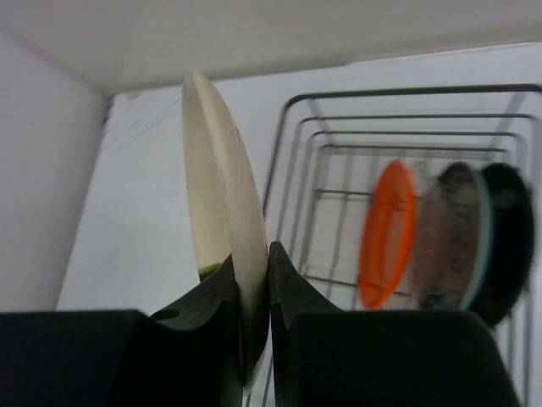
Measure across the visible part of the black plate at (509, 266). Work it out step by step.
True span ≈ 11.9 cm
Edges: (497, 323), (511, 167)
Span in pixels = √((511 - 497)² + (323 - 167)²) = 157 px
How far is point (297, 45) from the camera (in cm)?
46.9
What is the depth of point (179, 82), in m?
0.609
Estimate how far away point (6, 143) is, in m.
0.554
